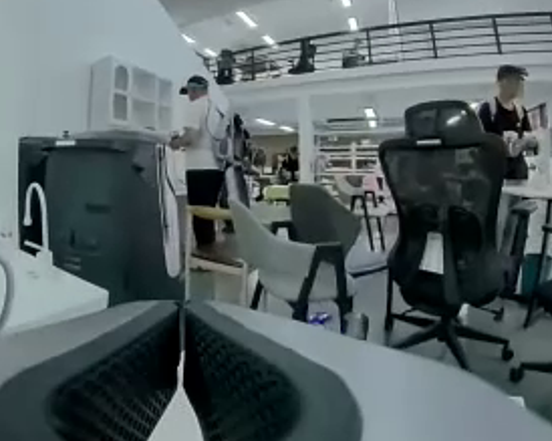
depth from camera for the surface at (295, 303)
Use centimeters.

116.8

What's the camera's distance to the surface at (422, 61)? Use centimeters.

494.2

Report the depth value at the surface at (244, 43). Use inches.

283.2

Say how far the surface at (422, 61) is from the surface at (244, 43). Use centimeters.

449.7

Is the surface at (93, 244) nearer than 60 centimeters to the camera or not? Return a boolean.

False

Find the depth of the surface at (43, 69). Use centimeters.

171.5

